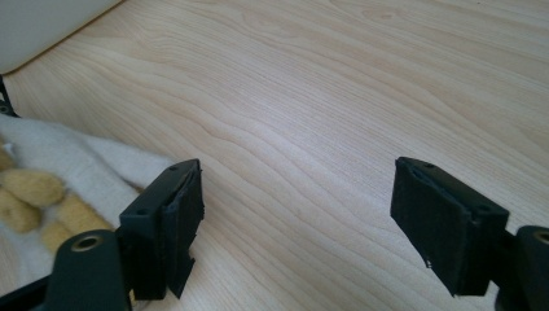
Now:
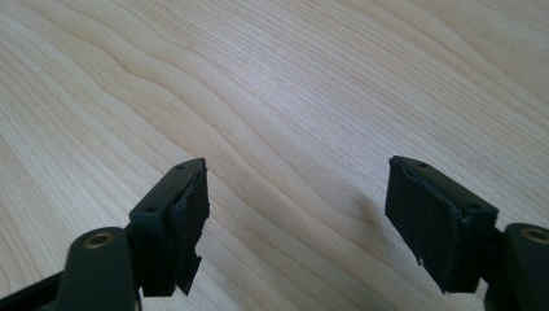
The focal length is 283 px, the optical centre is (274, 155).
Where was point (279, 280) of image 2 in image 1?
[329, 272]
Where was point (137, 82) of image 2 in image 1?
[219, 142]
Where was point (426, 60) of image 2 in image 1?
[420, 119]
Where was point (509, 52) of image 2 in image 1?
[479, 111]
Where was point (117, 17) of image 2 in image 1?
[201, 99]
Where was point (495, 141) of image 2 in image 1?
[474, 172]
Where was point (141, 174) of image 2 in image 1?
[227, 204]
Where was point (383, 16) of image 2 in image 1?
[388, 90]
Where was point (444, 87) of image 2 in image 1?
[435, 137]
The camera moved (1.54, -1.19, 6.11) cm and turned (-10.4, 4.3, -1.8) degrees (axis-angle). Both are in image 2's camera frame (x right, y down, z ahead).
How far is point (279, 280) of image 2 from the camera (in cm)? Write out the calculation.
Same point in image 1: (329, 272)
Lens distortion: small
With the camera's turn undone = (329, 272) rotated by (10.4, -4.3, 1.8) degrees = (302, 216)
Shift in y = 216 − 280 = -64 px
Pixels from centre = 216 − 155 = 61 px
Depth = (focal length × move down − pixels from centre × move ahead) / shift = (283 × (-1.19) − 61 × 6.11) / (-64) = (-336.77 − 372.71) / (-64) = -709.48 / (-64) = 11.1 cm
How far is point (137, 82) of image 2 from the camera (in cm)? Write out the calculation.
Same point in image 1: (219, 142)
Lens distortion: small
With the camera's turn undone = (219, 142) rotated by (10.4, -4.3, 1.8) degrees = (196, 87)
Shift in x = 196 − 137 = 59 px
Pixels from centre = 196 − 274 = -78 px
Depth = (focal length × move right − pixels from centre × move ahead) / shift = (283 × 1.54 − (-78) × 6.11) / 59 = (435.82 − (-476.58)) / 59 = 912.4 / 59 = 15.5 cm
